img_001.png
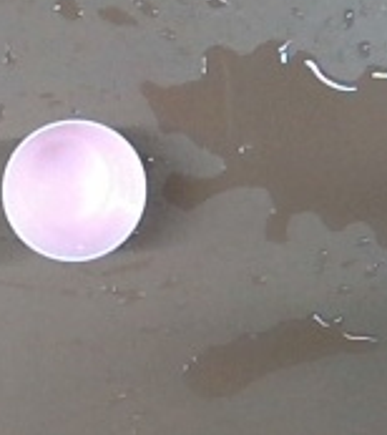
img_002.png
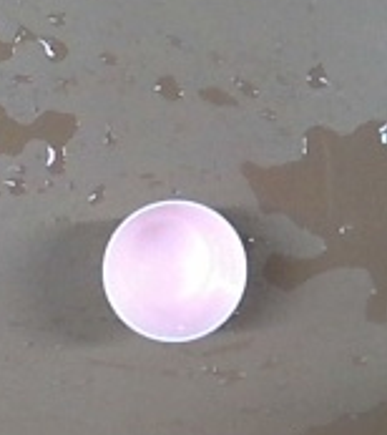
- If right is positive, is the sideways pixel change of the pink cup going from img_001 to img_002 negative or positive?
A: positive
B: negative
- A
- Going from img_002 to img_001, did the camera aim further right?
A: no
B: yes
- B
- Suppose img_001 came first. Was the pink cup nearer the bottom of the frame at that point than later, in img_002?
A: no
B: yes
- A
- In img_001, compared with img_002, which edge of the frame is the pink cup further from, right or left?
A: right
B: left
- A
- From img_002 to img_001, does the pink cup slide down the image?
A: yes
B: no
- B
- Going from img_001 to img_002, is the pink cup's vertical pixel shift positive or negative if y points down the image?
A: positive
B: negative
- A
